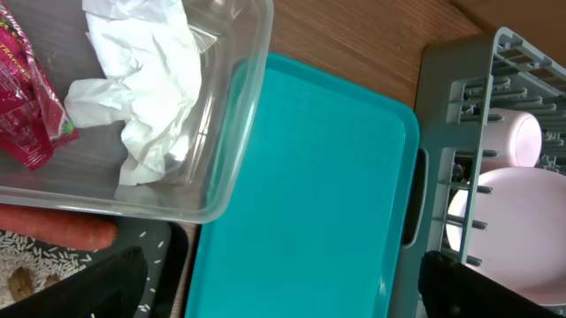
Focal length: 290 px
Q1. Would the gripper still be short of the red wrapper after advancing 20cm in the direction it points?
A1. No.

Q2. With respect to the gripper, is the red wrapper located on the left or on the right?
A2. Left.

